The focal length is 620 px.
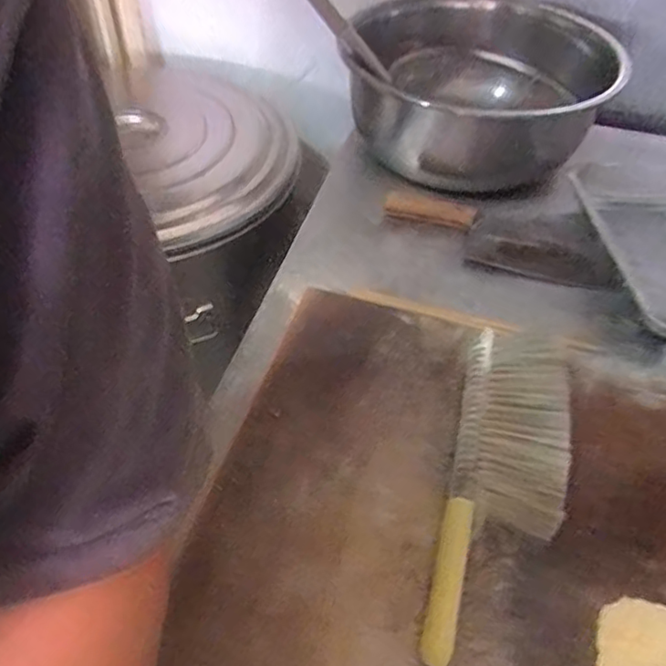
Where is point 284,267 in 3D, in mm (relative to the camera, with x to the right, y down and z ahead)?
(-59, -77, 744)

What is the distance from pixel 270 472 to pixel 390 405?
0.419 ft

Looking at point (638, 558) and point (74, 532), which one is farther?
point (638, 558)

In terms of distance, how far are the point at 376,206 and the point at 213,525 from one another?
0.478 m

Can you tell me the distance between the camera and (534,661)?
0.415 m

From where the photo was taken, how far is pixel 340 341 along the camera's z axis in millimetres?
612

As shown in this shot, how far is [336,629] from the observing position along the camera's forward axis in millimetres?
421

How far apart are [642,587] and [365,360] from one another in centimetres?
29.0

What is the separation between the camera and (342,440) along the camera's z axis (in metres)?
0.530

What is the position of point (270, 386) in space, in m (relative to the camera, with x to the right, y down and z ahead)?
(-0.057, 0.049, 0.560)

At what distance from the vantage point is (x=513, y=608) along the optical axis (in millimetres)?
440

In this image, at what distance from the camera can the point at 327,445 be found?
0.526 meters

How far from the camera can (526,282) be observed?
737 millimetres

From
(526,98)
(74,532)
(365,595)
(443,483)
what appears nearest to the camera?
(74,532)

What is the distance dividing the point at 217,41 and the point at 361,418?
911 millimetres

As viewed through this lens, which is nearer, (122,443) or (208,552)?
(122,443)

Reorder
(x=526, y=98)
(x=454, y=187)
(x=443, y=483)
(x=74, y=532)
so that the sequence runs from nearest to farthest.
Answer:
(x=74, y=532) < (x=443, y=483) < (x=454, y=187) < (x=526, y=98)

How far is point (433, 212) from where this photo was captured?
0.792 m

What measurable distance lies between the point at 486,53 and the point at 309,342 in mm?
636

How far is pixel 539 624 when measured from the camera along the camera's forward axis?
432 mm

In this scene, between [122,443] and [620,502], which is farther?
[620,502]

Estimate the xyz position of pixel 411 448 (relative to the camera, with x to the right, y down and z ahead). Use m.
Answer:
(0.066, 0.099, 0.528)

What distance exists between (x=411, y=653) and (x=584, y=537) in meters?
0.165
